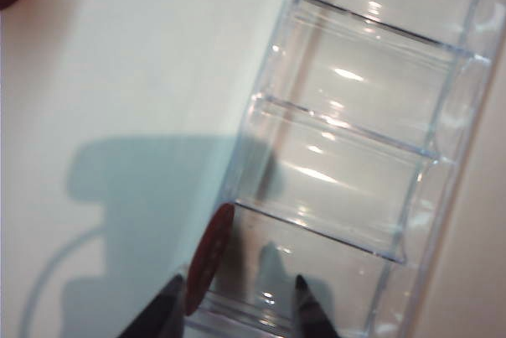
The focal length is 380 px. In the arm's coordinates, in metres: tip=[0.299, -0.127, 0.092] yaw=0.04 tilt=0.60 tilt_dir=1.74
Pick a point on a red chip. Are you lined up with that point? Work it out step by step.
Red chip: at (211, 247)
Going straight down, the gripper lands at: (263, 245)
Gap right in the image ≈ -0.015 m
Gap up in the image ≈ 0.004 m
Image right, in the arm's axes = (cos(yaw), sin(yaw)) = (cos(0.04), sin(0.04)) = (0.999, 0.040)
Image up, in the arm's axes = (-sin(yaw), cos(yaw)) = (-0.040, 0.999)
Move = gap right × image right + gap up × image up = -0.015 × (0.999, 0.040) + 0.004 × (-0.040, 0.999) = (-0.015, 0.003) m
Goal = tip + move = (0.299, -0.127) + (-0.015, 0.003) = (0.284, -0.124) m
Length of the move = √((-0.015)² + 0.003²) = 0.015 m
Lined up (within 0.02 m)? 0.015 < 0.02, so yes
